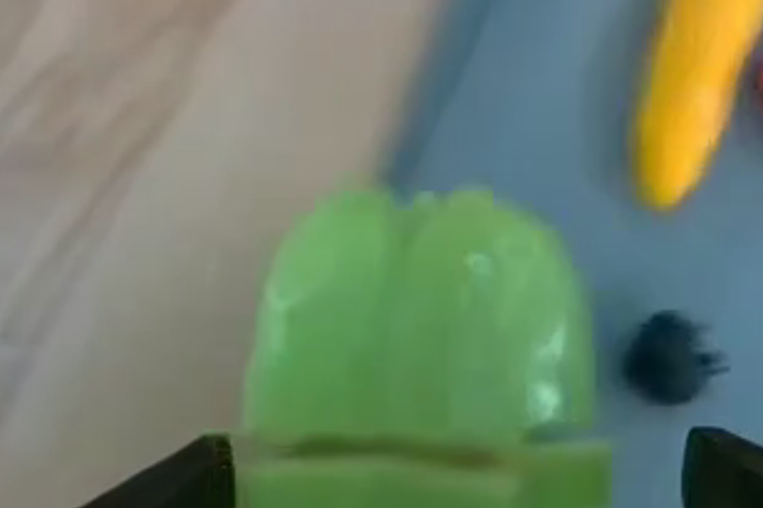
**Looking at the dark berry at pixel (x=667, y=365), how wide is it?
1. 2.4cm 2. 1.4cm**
2. 1.4cm

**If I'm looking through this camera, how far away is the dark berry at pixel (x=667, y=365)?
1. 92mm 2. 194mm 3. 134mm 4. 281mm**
3. 134mm

